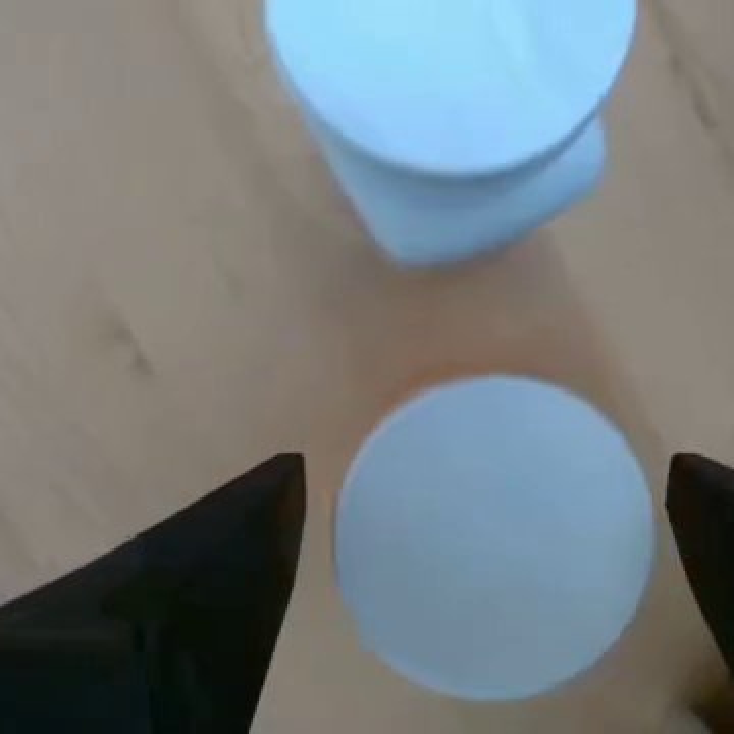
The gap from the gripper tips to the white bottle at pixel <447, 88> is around 6 centimeters.
